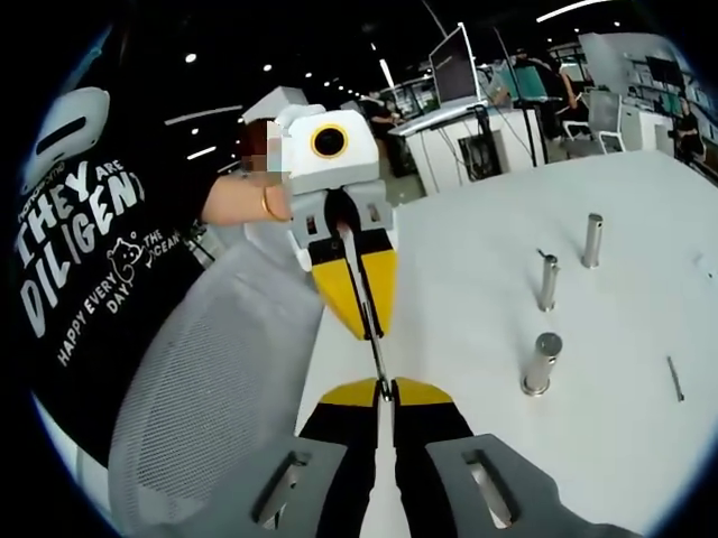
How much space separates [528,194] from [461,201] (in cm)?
14.2

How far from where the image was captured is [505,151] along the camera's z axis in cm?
162.7

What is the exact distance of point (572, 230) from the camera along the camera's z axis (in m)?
0.252

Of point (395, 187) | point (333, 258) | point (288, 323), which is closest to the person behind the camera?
point (333, 258)

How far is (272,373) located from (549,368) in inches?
11.94

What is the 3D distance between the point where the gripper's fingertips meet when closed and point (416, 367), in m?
0.102

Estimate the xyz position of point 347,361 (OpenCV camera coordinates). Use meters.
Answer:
(-0.029, 0.099, 0.254)

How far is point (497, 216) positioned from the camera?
0.353 m

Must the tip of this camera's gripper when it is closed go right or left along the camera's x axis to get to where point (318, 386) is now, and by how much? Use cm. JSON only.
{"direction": "left", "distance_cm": 6.6}

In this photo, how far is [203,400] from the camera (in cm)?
18.7

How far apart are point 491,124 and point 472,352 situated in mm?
2046

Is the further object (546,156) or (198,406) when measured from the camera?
(546,156)

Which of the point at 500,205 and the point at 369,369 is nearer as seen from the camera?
the point at 369,369

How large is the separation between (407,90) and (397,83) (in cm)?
31.0

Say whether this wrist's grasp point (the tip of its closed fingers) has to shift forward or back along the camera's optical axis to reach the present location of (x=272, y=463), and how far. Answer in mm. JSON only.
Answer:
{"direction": "back", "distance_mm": 82}

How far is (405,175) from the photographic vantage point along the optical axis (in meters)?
3.501

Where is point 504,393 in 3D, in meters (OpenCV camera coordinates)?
(0.108, 0.099, 0.157)

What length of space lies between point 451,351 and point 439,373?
0.026 m

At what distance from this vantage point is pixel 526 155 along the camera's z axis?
5.124 feet

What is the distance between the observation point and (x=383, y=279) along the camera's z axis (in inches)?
5.02

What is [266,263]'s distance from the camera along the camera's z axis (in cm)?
33.3

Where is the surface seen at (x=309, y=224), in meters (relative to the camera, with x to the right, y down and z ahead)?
(-0.046, -0.035, 0.164)

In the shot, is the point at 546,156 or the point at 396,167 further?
the point at 396,167

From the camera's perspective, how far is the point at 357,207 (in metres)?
0.171

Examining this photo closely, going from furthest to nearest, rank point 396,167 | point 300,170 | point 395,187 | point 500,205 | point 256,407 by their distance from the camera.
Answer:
point 396,167 > point 395,187 > point 500,205 > point 256,407 > point 300,170

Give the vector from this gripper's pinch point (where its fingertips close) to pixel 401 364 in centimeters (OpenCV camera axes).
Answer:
(2.4, 2.9, 10.0)

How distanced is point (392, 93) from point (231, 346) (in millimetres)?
4733
